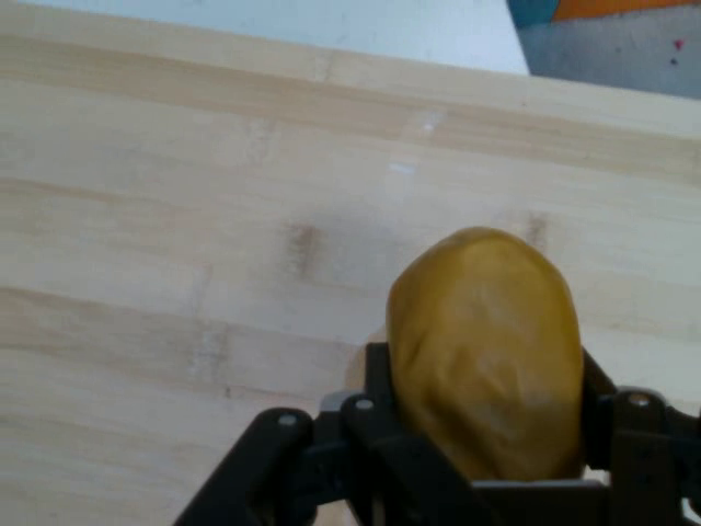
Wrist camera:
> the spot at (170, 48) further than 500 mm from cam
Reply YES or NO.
NO.
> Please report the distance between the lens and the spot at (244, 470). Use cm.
11.6 cm or so.
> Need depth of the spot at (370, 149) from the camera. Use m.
Roughly 0.298 m.
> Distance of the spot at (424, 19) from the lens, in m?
0.342 m.
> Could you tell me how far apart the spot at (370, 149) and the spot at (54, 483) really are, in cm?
I'd say 18.4 cm.
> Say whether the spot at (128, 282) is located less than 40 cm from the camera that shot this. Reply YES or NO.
YES.
